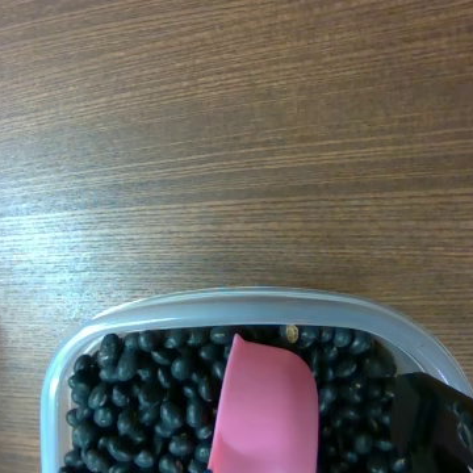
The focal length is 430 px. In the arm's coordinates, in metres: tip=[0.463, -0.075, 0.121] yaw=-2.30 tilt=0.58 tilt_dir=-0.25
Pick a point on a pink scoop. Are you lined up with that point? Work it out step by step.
Pink scoop: at (267, 402)
Spot straight below the gripper: (252, 341)
Offset right in the picture ≈ 0.008 m
Offset up in the picture ≈ -0.017 m
Picture right, in the arm's axes = (cos(yaw), sin(yaw)) = (cos(-2.30), sin(-2.30)) = (-0.666, -0.746)
Picture up, in the arm's axes = (-sin(yaw), cos(yaw)) = (0.746, -0.666)
Move = offset right · picture right + offset up · picture up = 0.008 · (-0.666, -0.746) + (-0.017) · (0.746, -0.666) = (-0.018, 0.005) m
Goal = tip + move = (0.463, -0.075) + (-0.018, 0.005) = (0.445, -0.070) m
Distance to move = √((-0.018)² + 0.005²) = 0.019 m
Lined up (within 0.02 m)? 0.019 < 0.02, so yes
